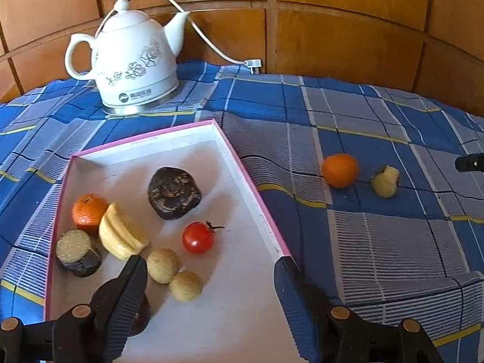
Advising a photographer using on-camera flash on two matching objects: which risks being underexposed, the white electric kettle or the cherry tomato at column 197, row 237?
1. the cherry tomato 2. the white electric kettle
Answer: 2. the white electric kettle
To move the white electric kettle toward the middle of the image, do I slide it right or left?
1. right 2. left
Answer: 1. right
In normalised coordinates running from -1 at the right edge to +1 at the left edge, is the white electric kettle's horizontal coordinate positive or negative?
1. negative 2. positive
Answer: 2. positive
